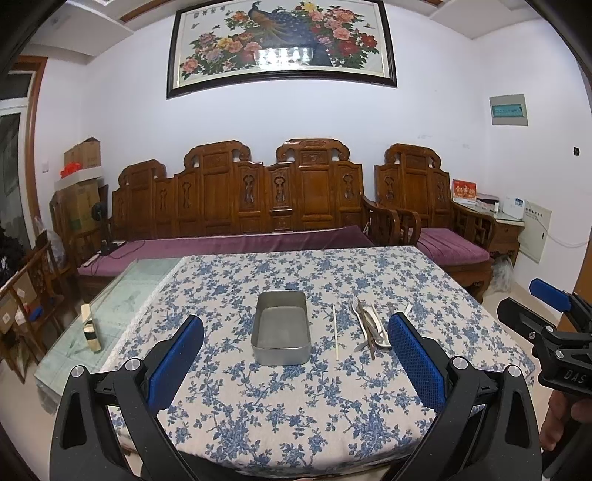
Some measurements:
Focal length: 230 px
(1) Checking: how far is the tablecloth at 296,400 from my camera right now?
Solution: It's about 13.8 in away.
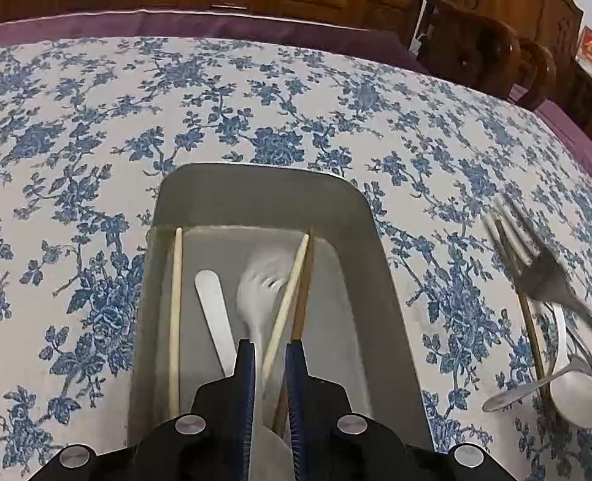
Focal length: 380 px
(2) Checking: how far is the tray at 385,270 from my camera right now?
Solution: It's about 7.8 in away.
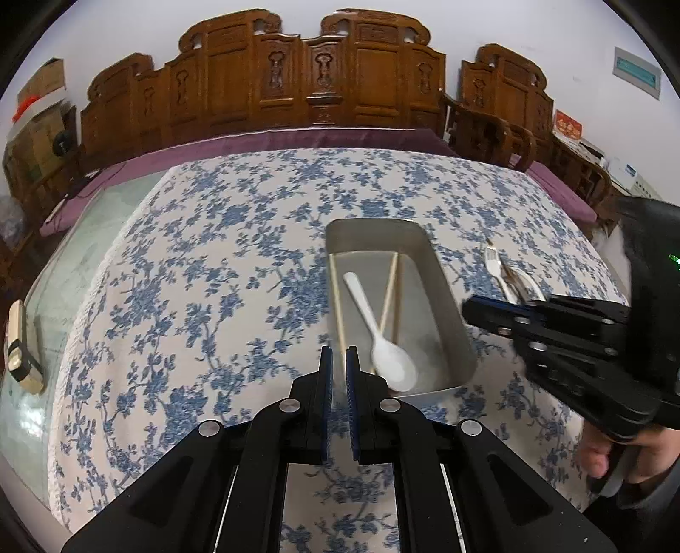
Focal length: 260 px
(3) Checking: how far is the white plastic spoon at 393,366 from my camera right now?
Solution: It's about 9.2 in away.
